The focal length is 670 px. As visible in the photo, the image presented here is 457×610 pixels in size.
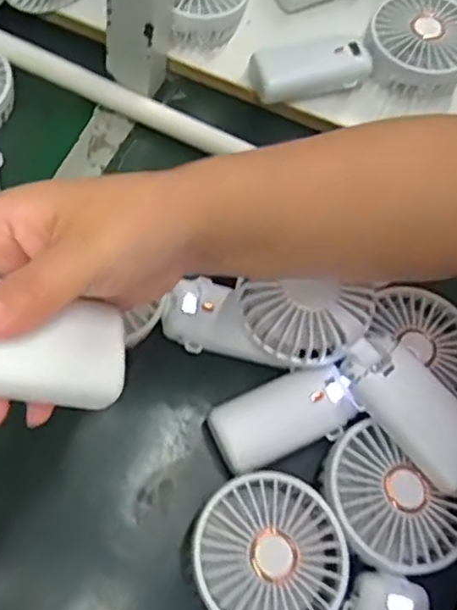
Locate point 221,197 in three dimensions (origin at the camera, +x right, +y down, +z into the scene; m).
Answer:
(-0.003, -0.047, 0.285)

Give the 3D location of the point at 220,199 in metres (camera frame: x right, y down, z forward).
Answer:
(-0.004, -0.046, 0.286)

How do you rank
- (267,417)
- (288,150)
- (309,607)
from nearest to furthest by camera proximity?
1. (288,150)
2. (309,607)
3. (267,417)

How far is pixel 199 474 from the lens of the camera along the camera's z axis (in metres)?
0.450

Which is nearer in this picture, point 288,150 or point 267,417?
point 288,150

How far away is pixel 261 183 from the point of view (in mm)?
298

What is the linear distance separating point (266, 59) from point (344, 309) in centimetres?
22.3

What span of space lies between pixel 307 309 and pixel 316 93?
0.677 ft

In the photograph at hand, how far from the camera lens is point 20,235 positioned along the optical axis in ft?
0.825

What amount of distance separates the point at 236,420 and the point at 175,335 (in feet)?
0.225

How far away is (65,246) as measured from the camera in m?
0.240

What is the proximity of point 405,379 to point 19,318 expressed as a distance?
263mm

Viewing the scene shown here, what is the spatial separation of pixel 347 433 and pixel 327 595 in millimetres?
93

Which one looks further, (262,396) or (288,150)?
(262,396)

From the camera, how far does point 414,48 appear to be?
0.541 m

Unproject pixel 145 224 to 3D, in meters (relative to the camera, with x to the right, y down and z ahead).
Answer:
(-0.034, -0.033, 0.264)

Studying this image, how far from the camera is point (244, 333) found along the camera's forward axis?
454mm

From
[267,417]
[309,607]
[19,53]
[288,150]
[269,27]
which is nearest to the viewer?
[288,150]

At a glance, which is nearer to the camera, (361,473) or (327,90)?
(361,473)

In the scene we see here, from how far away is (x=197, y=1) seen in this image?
0.518 meters

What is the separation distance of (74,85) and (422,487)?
384 mm

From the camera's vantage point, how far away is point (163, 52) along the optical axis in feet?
1.762

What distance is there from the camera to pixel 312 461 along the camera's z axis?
0.449 metres
